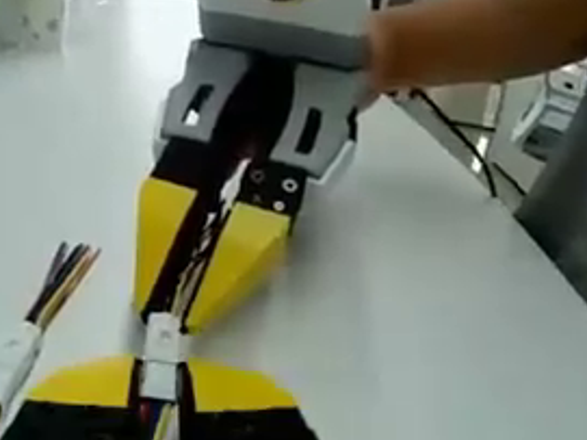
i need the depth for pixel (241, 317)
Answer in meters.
0.182 m
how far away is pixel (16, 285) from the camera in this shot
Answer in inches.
6.4 in
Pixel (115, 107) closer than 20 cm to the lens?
no
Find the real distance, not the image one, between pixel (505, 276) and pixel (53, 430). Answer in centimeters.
24.3 cm
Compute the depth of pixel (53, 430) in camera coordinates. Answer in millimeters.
67 mm
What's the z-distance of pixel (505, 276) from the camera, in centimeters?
24.5 cm
